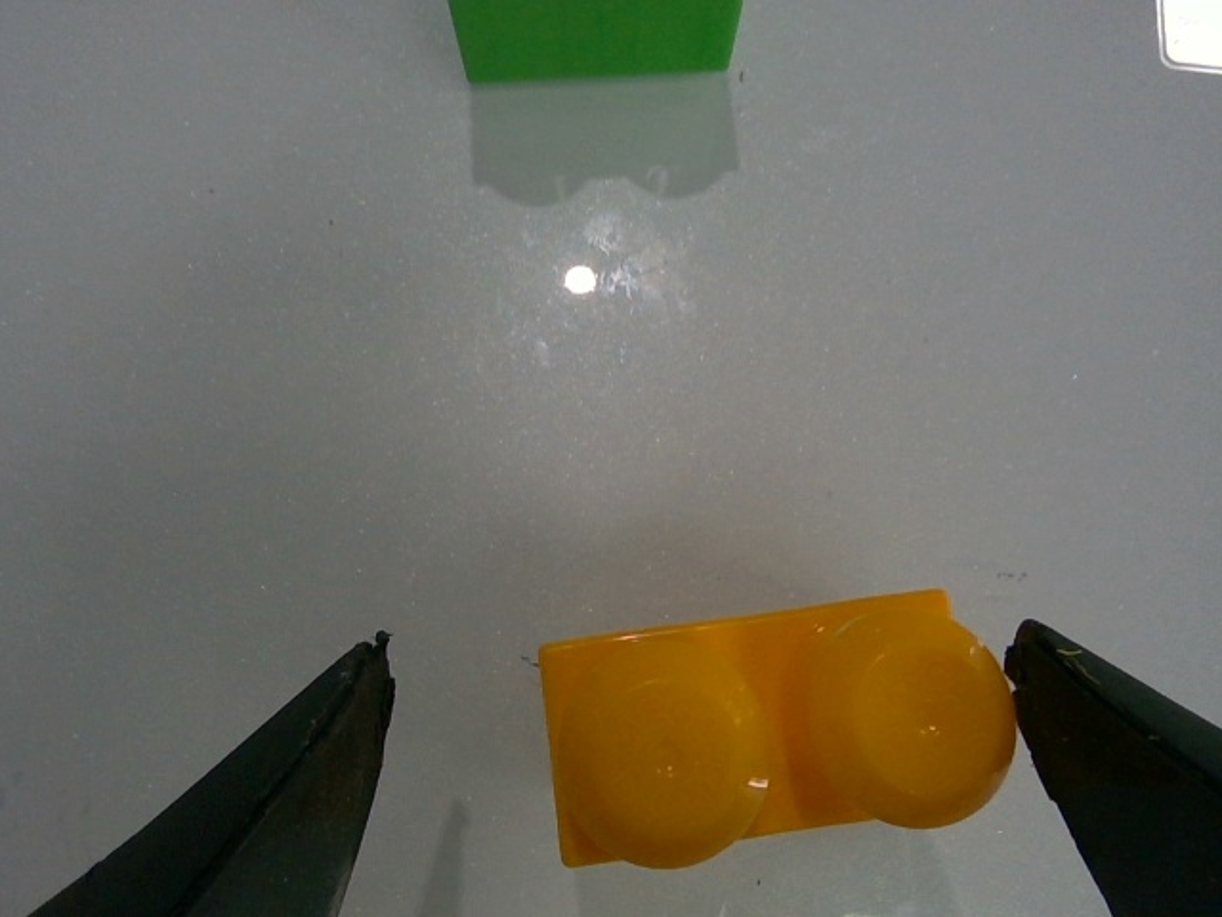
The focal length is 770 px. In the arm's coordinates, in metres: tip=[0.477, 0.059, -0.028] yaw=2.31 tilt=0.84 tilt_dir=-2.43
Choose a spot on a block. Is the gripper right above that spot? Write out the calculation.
Block: at (774, 726)
Where the gripper would land: (678, 630)
Error right in the image ≈ 0.013 m
Error up in the image ≈ -0.012 m
Image right, in the arm's axes = (cos(yaw), sin(yaw)) = (cos(2.31), sin(2.31)) = (-0.674, 0.739)
Image up, in the arm's axes = (-sin(yaw), cos(yaw)) = (-0.739, -0.674)
Move = error right · image right + error up · image up = 0.013 · (-0.674, 0.739) + (-0.012) · (-0.739, -0.674) = (0.000, 0.018) m
Goal = tip + move = (0.477, 0.059) + (0.000, 0.018) = (0.477, 0.077) m
Distance to move = √(0.000² + 0.018²) = 0.018 m
Lined up (within 0.02 m)? 0.018 < 0.02, so yes
